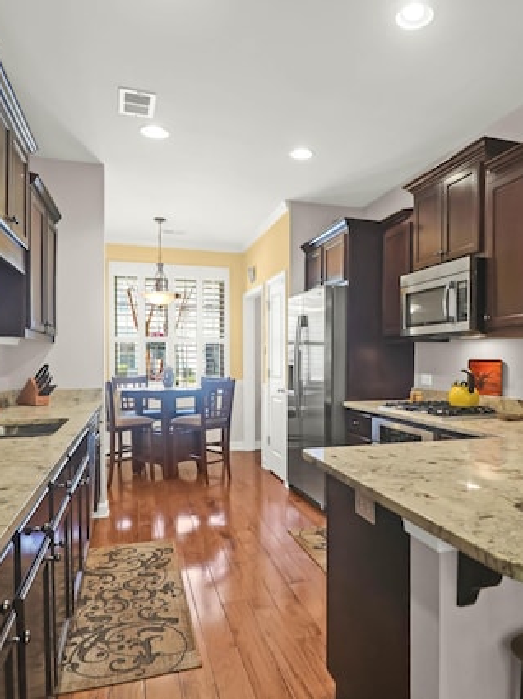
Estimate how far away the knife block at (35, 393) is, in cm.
344.6
